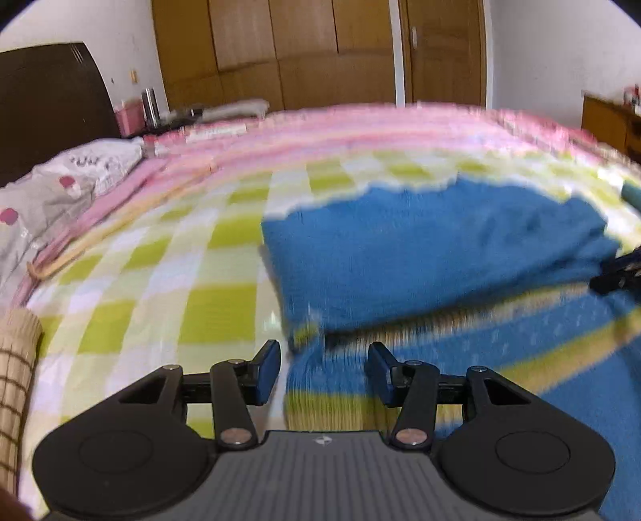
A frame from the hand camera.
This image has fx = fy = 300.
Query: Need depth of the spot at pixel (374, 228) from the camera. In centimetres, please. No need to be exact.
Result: 24 cm
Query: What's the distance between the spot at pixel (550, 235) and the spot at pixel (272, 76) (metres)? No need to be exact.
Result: 2.12 m
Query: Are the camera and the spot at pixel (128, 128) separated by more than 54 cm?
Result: yes
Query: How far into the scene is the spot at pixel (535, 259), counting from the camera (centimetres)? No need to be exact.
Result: 18 cm
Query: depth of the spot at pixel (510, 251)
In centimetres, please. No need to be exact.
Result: 19 cm
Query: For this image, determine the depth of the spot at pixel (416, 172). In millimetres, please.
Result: 393 mm
